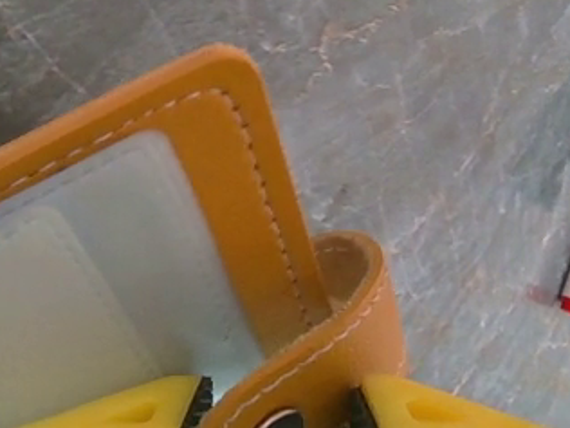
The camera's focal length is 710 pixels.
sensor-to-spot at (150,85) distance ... 7.0 cm
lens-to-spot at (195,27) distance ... 11.7 cm
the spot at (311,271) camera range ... 9.3 cm
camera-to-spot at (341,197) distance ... 16.6 cm
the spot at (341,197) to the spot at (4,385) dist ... 10.3 cm
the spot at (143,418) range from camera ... 8.1 cm
